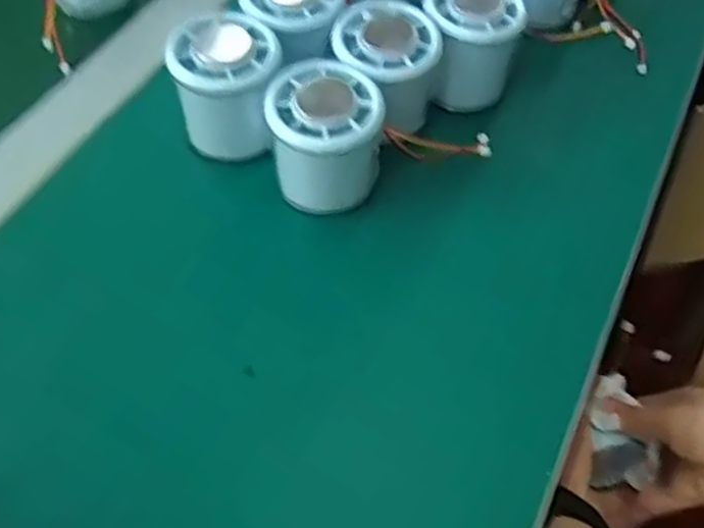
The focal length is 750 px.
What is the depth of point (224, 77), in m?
0.376
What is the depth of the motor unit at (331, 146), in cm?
38.1
